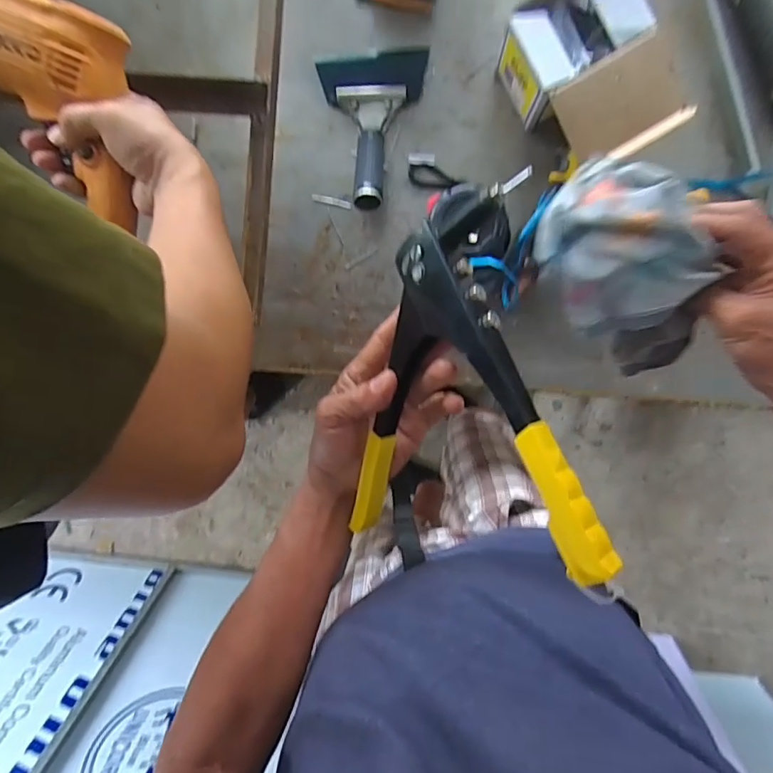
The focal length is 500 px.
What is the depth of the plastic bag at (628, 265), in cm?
35.0
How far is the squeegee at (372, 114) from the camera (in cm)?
52.8
